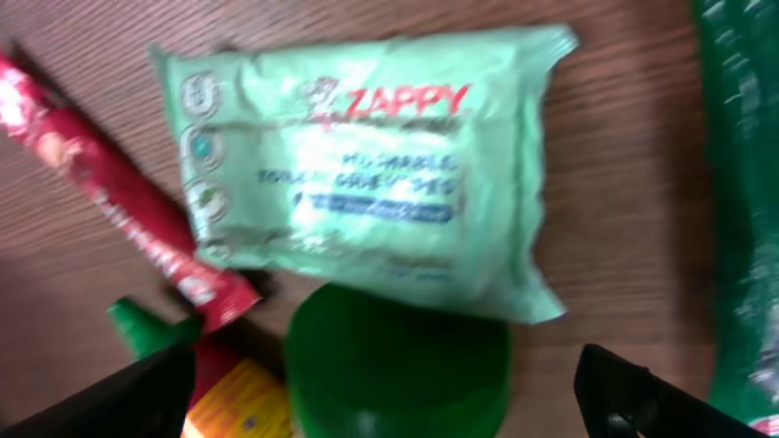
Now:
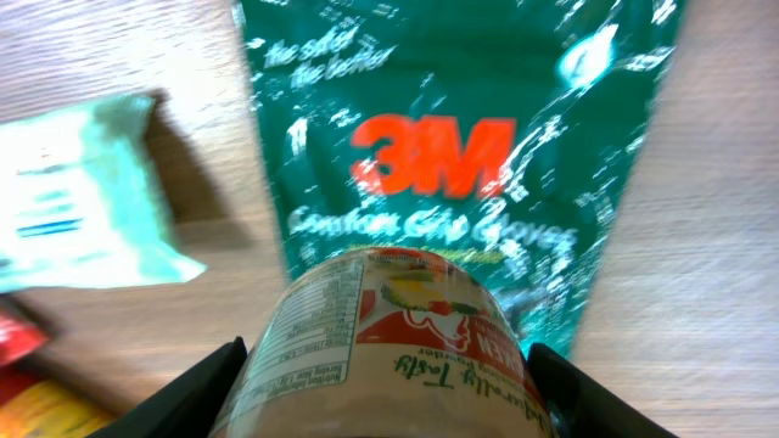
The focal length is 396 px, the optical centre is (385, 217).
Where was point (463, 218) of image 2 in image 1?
out of view
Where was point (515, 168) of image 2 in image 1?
out of view
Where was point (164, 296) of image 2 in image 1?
hidden
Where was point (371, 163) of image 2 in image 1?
out of view
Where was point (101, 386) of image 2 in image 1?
hidden
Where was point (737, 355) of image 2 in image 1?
out of view
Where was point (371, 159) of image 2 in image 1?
out of view
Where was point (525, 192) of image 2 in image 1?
out of view
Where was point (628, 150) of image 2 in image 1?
out of view
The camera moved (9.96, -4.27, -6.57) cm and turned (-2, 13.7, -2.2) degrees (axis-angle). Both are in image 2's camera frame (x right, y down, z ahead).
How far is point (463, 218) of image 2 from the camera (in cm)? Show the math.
Same point in image 1: out of view, so can't triangulate
Depth ≈ 15.9 cm
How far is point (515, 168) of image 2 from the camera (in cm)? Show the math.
Same point in image 1: out of view, so can't triangulate
Depth ≈ 14.8 cm
